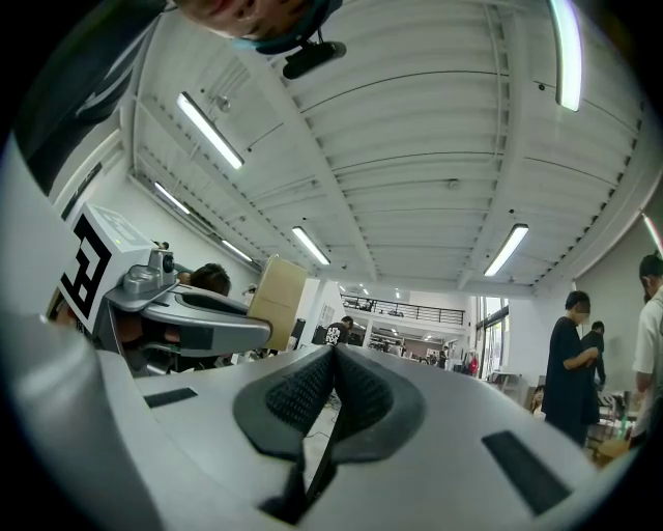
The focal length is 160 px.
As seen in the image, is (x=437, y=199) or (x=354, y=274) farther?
(x=354, y=274)

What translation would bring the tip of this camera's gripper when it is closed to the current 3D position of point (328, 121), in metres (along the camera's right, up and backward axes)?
(-0.051, 1.556, -1.215)

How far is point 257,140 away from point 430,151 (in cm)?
213.2

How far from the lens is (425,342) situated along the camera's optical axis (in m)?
4.334

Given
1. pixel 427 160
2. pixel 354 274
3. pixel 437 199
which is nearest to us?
pixel 427 160

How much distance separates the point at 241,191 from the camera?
8.825ft

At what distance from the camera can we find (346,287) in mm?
4801

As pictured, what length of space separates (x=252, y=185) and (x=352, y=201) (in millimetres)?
1844

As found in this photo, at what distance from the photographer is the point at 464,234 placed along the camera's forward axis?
2.043 metres

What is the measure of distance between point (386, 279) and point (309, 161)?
10.936 ft

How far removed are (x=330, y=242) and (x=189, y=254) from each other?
14.754 feet

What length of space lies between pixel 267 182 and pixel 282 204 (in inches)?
20.49

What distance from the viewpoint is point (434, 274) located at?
330.9 cm

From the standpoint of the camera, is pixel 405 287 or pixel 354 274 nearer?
pixel 405 287

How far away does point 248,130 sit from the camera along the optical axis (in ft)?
4.994

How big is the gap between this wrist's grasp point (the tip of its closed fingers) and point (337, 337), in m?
2.631

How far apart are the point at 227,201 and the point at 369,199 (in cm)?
317.4

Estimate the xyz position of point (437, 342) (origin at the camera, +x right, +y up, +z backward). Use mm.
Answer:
(3317, -2542, -4172)

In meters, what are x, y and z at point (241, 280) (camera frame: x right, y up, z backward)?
(-3.301, -0.604, -5.094)

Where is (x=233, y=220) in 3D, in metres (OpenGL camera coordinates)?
(-2.758, 1.185, -3.771)

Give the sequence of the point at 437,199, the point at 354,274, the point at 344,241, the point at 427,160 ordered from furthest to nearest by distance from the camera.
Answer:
the point at 354,274 > the point at 344,241 > the point at 437,199 > the point at 427,160

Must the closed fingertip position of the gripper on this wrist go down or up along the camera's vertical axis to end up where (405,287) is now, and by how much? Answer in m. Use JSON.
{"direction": "down", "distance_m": 0.561}

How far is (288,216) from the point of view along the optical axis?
3.035m

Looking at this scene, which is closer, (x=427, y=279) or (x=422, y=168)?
(x=422, y=168)

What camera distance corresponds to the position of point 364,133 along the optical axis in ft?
4.412

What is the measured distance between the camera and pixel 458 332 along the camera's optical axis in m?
3.852

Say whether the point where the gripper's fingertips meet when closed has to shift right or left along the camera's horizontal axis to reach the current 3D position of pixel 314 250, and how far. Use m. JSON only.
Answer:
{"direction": "left", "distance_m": 0.389}
